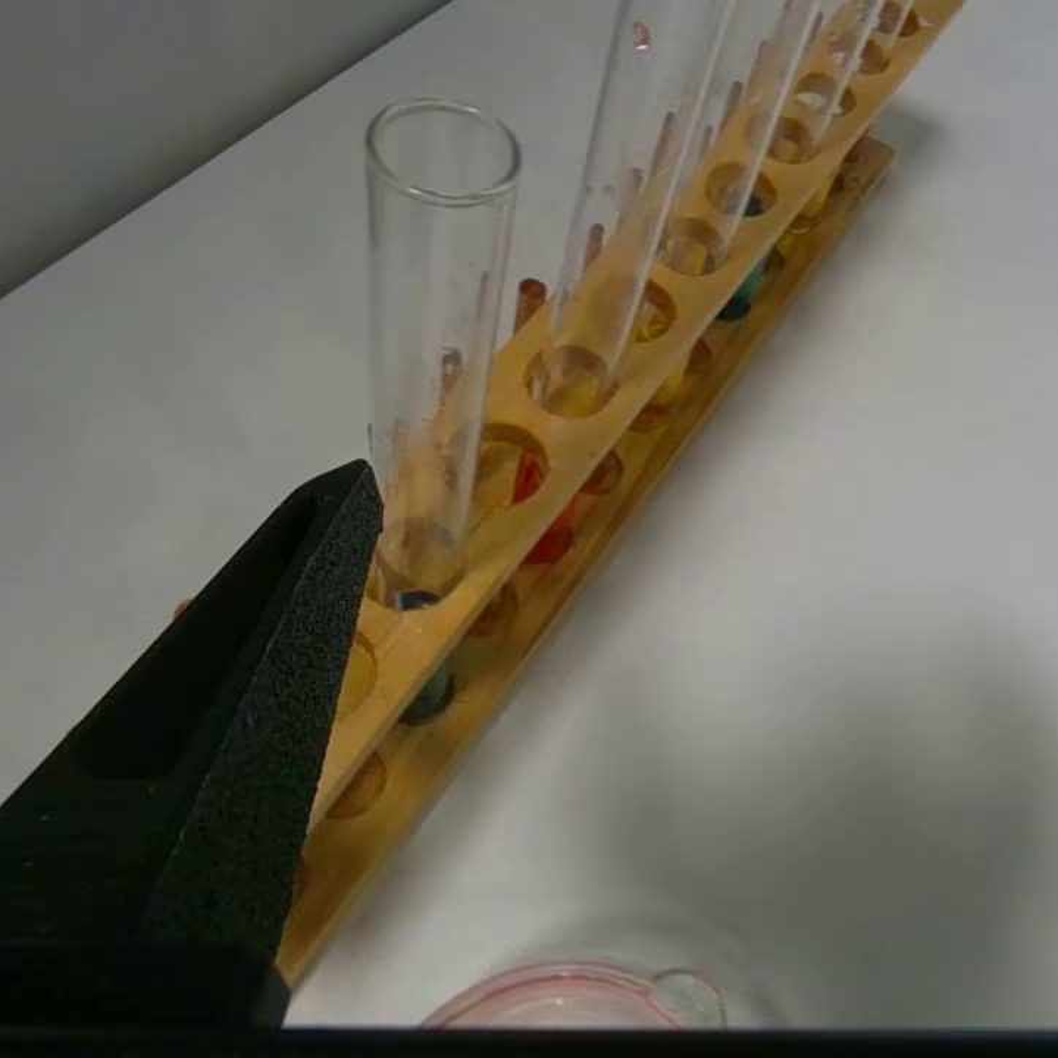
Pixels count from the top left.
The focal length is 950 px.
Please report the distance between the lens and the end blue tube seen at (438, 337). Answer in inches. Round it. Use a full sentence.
The depth of the end blue tube seen at (438, 337) is 5 in.
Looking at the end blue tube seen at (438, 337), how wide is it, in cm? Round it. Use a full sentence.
Measured across, the end blue tube seen at (438, 337) comes to 2 cm.
